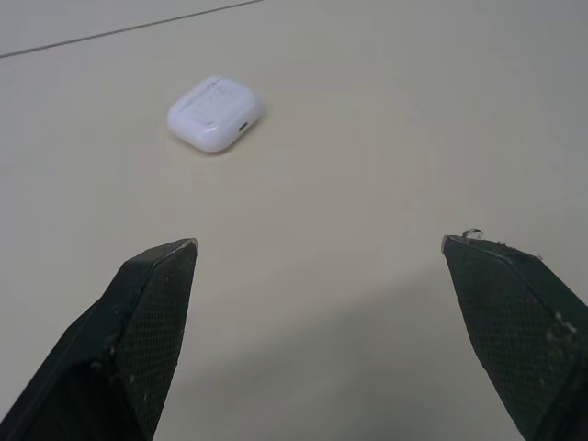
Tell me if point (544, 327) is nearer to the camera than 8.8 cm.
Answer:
Yes.
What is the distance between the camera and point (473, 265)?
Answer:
8.4 cm.
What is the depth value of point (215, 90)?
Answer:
21.4 cm.
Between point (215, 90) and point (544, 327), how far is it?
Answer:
20.1 cm.
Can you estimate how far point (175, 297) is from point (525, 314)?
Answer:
7.0 cm.
